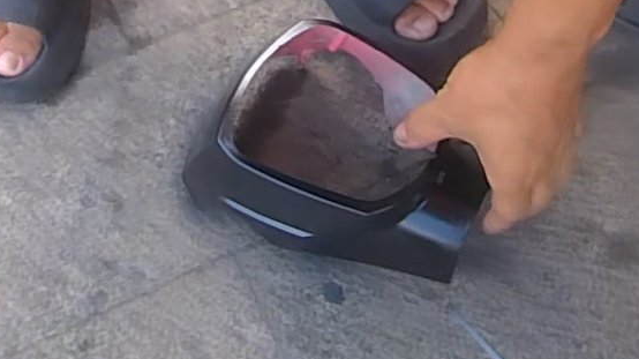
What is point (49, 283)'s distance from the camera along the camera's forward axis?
46.5cm

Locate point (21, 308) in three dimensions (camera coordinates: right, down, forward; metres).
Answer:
(-0.209, 0.091, 0.455)

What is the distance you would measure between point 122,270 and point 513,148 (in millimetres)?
282

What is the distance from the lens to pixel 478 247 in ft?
1.63

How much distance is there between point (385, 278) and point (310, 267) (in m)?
0.06

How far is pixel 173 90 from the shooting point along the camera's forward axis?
0.54 m

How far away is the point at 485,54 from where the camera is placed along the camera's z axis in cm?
36.1

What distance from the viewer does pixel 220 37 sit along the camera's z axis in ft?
1.85

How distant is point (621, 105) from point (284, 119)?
0.917 feet

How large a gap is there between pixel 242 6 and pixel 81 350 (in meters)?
0.31

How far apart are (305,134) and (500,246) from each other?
6.83 inches

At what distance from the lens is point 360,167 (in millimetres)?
522

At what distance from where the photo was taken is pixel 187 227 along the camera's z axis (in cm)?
48.8

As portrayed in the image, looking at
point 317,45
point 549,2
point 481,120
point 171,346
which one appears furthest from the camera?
point 317,45

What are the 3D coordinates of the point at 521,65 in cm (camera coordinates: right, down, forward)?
(10.3, -5.8, 34.1)

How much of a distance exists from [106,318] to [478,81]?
29.4 cm

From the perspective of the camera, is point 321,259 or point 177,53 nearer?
point 321,259

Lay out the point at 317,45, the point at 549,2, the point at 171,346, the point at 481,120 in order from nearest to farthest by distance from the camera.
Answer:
the point at 549,2 < the point at 481,120 < the point at 171,346 < the point at 317,45

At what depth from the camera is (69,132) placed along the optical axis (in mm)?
516

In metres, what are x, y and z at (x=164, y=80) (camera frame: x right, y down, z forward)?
(-0.128, -0.082, 0.543)

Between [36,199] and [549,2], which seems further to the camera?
[36,199]

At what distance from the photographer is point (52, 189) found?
0.49 meters
